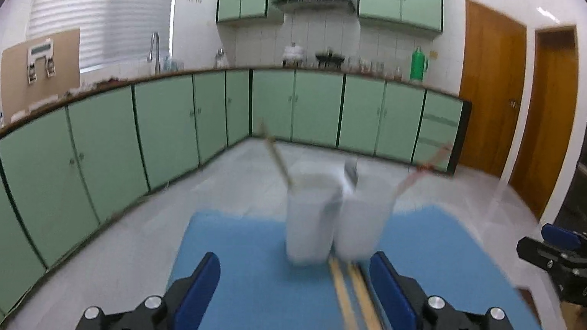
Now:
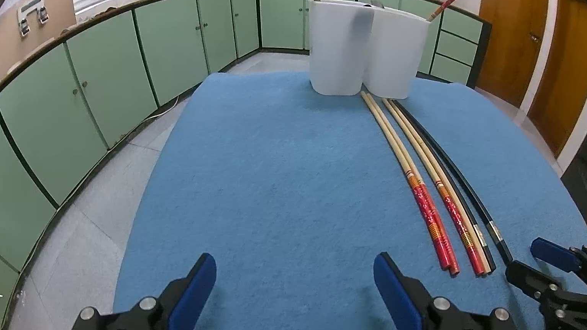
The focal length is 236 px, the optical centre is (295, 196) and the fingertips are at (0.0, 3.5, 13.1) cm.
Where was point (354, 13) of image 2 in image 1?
[324, 206]
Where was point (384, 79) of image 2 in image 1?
[351, 245]
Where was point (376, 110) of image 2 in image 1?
[338, 282]
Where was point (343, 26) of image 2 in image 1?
[314, 218]
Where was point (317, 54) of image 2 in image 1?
[292, 232]
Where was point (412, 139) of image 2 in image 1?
[365, 314]
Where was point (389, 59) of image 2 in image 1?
[355, 230]
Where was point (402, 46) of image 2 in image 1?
[366, 222]
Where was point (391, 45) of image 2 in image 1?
[356, 222]
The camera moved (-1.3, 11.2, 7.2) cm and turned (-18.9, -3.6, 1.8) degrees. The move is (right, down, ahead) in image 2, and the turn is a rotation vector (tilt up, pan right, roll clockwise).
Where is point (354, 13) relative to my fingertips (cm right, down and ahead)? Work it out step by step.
Same point in image 1: (324, 206)
Lens distortion: too large to triangulate
Depth ≈ 18.9 cm
Right of the camera ≈ 6.3 cm
Down from the camera ≈ -19.4 cm
From the fingertips = (right, down, depth) − fingertips = (6.3, -19.4, 18.9) − (0.0, 3.5, 13.1) = (6.3, -22.9, 5.8) cm
Between the fingers? no
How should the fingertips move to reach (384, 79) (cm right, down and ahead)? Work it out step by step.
Same point in image 1: (351, 245)
Lens distortion: too large to triangulate
Depth ≈ 26.5 cm
Right of the camera ≈ 11.7 cm
Down from the camera ≈ -15.3 cm
From the fingertips = (right, down, depth) − fingertips = (11.7, -15.3, 26.5) − (0.0, 3.5, 13.1) = (11.7, -18.8, 13.4) cm
Between the fingers? no
